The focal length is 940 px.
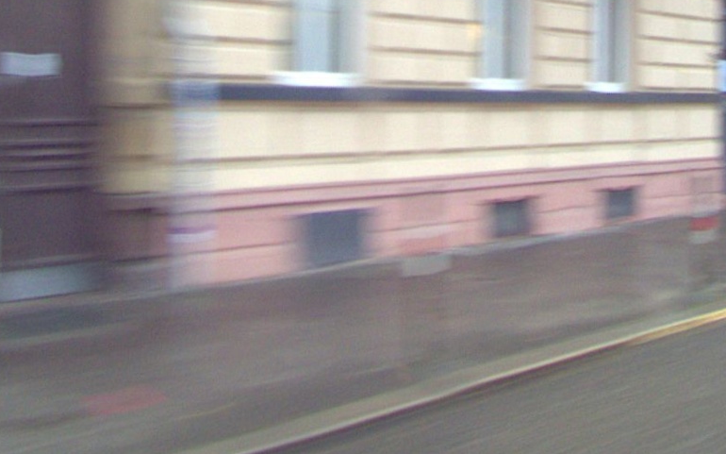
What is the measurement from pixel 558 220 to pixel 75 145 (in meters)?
5.46

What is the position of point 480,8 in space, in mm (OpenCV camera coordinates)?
(1244, -2213, 9699)

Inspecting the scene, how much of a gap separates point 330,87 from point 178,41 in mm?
1496

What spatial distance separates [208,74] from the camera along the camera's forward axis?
729 centimetres

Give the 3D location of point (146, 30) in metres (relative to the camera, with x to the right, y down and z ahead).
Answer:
(-1.62, -1.40, 6.87)

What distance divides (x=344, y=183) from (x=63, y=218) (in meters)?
2.49

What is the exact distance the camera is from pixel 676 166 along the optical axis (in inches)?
468

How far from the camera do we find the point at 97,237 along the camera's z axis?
7039 mm

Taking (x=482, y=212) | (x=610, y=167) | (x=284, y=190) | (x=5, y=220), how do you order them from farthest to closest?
1. (x=610, y=167)
2. (x=482, y=212)
3. (x=284, y=190)
4. (x=5, y=220)

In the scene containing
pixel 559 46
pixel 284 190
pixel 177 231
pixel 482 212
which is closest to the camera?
pixel 177 231

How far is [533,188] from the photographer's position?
10.0 metres

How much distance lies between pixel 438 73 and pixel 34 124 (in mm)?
3926

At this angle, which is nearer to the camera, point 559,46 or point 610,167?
point 559,46

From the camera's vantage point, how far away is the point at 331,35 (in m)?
8.38

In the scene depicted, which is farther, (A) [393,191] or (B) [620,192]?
(B) [620,192]

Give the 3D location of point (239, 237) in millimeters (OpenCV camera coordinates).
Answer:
(-987, 71, 7571)

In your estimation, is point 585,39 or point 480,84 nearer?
point 480,84

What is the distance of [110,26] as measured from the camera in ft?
22.6

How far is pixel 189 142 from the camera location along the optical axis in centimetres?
712

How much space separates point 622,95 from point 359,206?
14.0 feet

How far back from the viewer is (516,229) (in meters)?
9.96

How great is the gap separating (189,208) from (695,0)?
7882 millimetres

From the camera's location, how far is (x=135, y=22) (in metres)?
6.83
